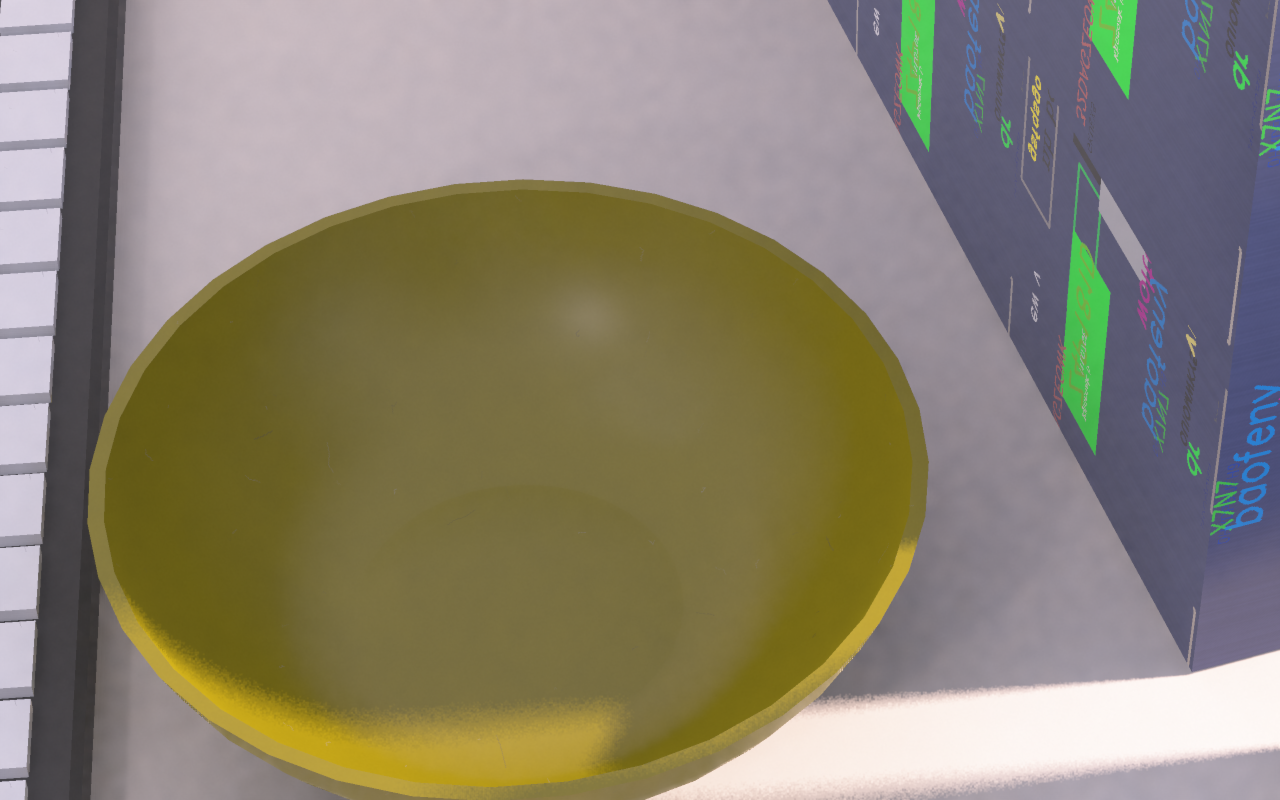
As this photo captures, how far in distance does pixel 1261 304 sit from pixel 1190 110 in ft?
0.116

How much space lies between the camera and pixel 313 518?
28.24 inches

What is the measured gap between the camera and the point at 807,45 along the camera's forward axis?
82.3cm

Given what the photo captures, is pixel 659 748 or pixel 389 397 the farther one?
pixel 389 397

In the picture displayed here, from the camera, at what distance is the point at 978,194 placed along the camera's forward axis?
2.473ft

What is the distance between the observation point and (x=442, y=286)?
28.85 inches

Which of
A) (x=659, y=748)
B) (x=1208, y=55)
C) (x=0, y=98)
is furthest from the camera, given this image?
(x=0, y=98)

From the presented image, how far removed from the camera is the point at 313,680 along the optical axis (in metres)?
0.691

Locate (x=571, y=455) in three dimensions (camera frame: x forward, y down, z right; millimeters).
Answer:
(731, 11, -14)

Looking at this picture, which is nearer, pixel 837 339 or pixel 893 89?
pixel 837 339

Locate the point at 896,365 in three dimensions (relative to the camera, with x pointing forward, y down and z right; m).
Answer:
(0.691, -0.007, 0.049)

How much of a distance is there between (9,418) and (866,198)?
0.191 metres

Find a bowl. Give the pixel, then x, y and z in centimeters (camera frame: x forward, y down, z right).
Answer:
[508,494], at (72.5, 1.9, -2.6)

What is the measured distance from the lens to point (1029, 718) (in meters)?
0.687

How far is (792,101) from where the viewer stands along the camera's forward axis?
81.0 cm

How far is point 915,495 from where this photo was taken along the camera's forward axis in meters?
0.668

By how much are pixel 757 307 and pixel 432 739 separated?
0.109 meters
